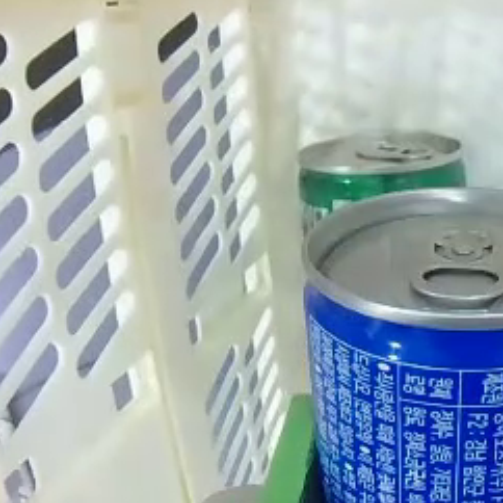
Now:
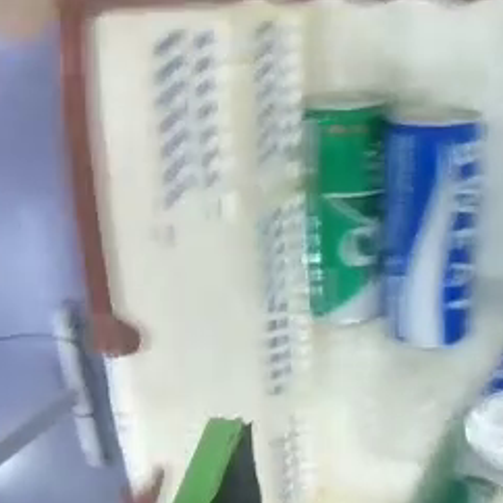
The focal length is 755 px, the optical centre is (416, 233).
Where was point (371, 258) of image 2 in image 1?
hidden
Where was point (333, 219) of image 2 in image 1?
hidden
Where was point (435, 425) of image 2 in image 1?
out of view
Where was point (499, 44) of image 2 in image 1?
out of view
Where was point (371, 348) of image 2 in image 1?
out of view
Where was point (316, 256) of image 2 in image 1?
hidden
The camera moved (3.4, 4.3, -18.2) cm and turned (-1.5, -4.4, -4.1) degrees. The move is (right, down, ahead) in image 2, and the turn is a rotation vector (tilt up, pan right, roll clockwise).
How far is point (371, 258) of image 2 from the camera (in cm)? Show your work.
Same point in image 1: hidden, so can't triangulate
Depth ≈ 41.6 cm
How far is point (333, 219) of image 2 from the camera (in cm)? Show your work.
Same point in image 1: hidden, so can't triangulate
Depth ≈ 41.2 cm
